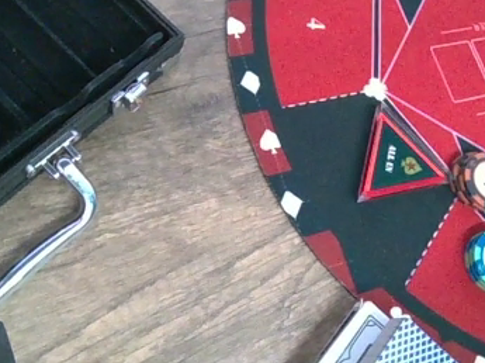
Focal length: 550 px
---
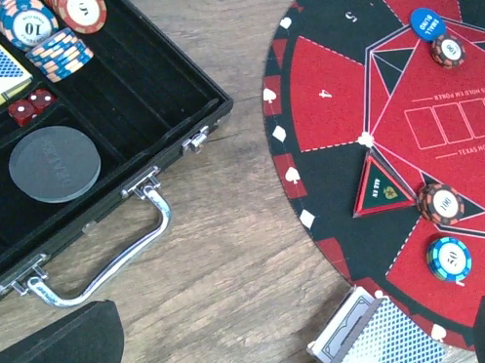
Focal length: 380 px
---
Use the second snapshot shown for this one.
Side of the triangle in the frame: right.
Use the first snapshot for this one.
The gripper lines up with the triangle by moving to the right.
